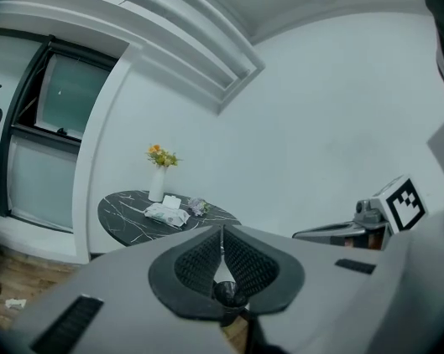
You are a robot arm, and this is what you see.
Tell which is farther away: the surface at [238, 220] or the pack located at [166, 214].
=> The surface at [238, 220]
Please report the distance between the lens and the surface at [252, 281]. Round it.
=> 7 centimeters
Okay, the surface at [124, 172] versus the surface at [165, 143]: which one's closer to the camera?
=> The surface at [124, 172]
